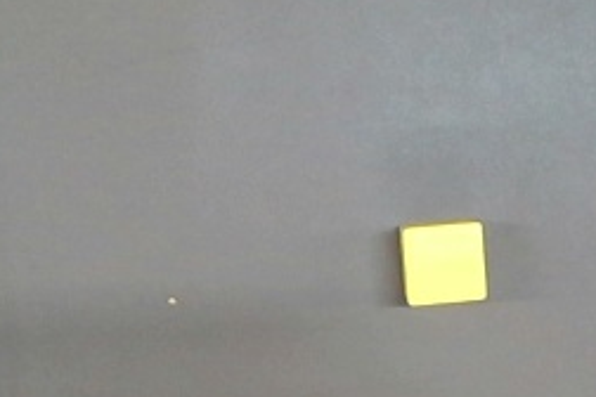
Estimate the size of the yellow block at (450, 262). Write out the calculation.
Physical size ≈ 5.2 cm
Edges: (402, 267), (484, 260)
Size in the image = √((484 - 402)² + (267 - 260)²) = 82 px
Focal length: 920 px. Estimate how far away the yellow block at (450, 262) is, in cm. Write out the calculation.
Depth = focal length · physical size / size in the image = 920 · 5.2 / 82 = 58.3 cm
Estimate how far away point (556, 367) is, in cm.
63.2
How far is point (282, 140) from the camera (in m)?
0.611
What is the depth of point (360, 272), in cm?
62.3
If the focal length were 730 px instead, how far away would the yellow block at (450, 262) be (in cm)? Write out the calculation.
Depth = focal length · physical size / size in the image = 730 · 5.2 / 82 = 46.3 cm
